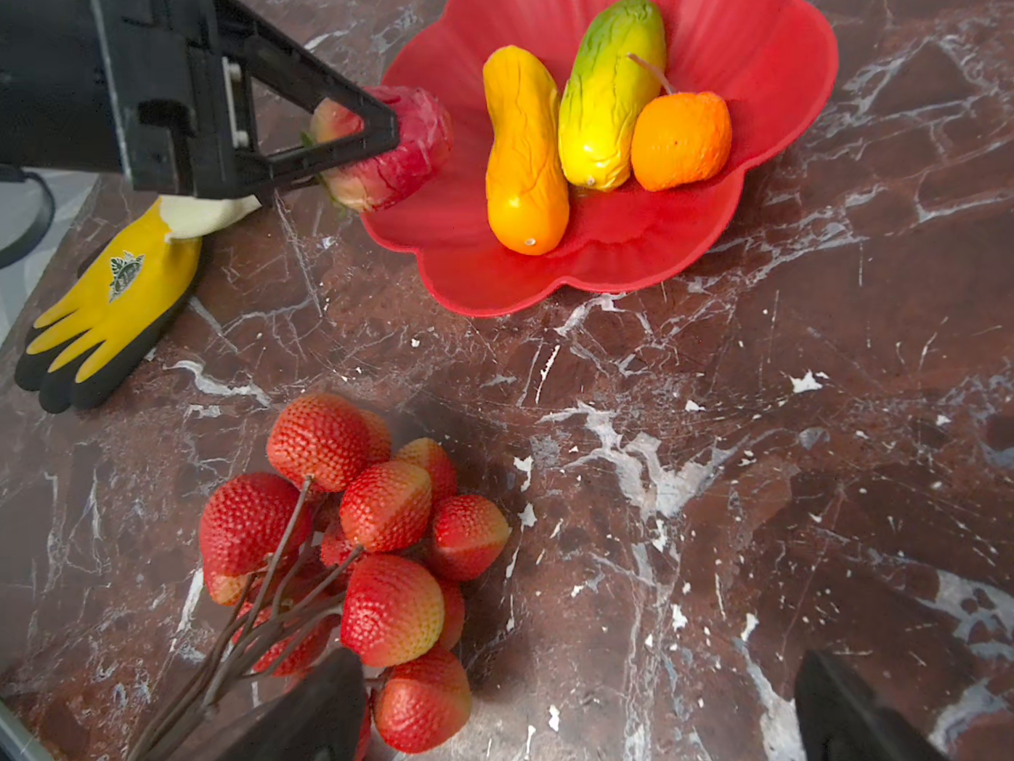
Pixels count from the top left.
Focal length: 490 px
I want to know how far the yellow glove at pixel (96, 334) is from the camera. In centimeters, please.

38.2cm

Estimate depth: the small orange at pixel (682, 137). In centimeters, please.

22.8cm

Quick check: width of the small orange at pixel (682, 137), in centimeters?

4.7cm

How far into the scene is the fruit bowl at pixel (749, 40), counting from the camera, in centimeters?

25.4cm

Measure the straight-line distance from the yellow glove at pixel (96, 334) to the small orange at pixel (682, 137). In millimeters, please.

454mm

